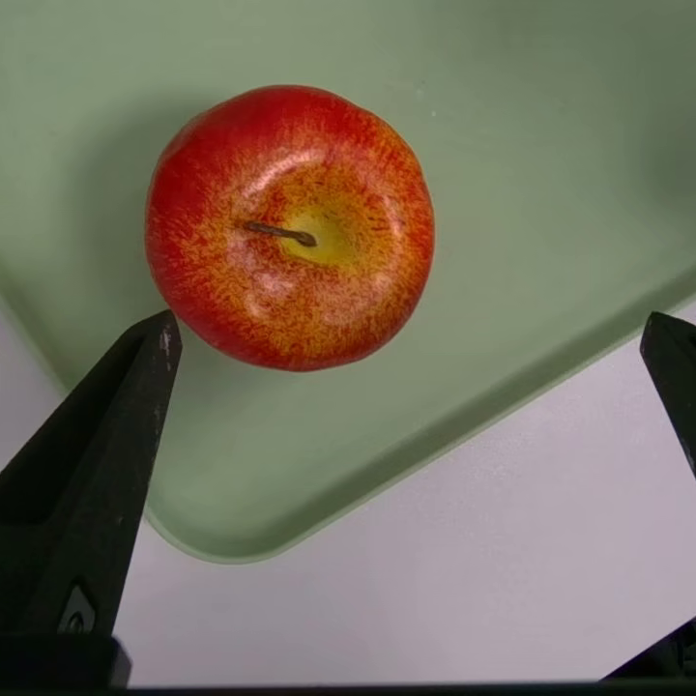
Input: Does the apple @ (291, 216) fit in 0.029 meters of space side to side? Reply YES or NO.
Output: NO.
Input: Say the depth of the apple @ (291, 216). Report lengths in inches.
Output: 6.1 inches.
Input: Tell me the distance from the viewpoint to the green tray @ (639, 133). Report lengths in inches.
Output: 9.3 inches.
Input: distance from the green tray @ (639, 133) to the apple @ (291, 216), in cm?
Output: 15.5 centimeters.
